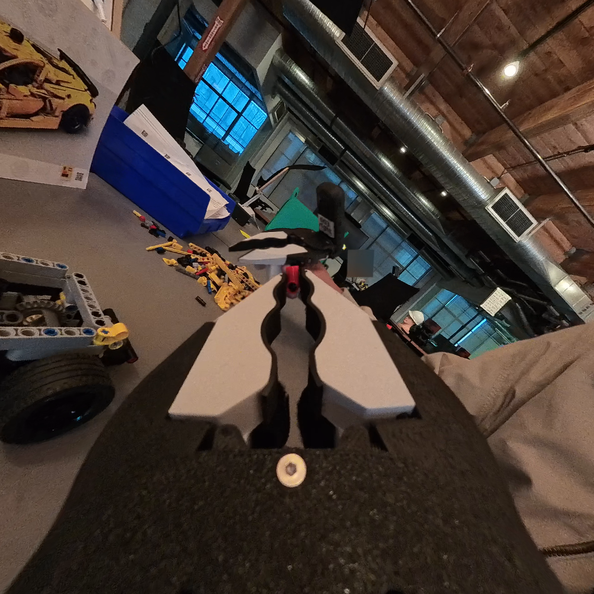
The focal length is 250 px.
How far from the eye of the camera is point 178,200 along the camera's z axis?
45.0 cm

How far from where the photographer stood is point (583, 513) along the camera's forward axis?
0.23 meters

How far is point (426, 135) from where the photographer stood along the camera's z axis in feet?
10.19

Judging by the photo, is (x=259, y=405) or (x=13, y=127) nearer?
(x=259, y=405)

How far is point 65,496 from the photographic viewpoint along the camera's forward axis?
121mm

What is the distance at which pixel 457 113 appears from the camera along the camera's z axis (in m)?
3.46

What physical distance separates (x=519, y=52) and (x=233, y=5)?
10.849 feet

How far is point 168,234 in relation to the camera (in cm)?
45.6

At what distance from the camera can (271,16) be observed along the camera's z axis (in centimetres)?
409.3

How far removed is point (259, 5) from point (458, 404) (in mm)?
6270

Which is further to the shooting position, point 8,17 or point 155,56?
point 155,56

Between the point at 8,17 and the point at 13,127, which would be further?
the point at 13,127

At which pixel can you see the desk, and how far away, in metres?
(96, 244), 0.290 metres

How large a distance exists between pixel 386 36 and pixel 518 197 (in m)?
2.94

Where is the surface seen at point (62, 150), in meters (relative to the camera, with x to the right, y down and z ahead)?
(-0.293, -0.183, 0.311)

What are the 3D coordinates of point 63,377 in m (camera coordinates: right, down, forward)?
(-0.113, 0.039, 0.121)

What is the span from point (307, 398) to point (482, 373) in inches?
11.11

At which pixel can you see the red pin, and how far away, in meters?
(291, 280), 0.135 meters

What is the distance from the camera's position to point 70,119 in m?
0.30
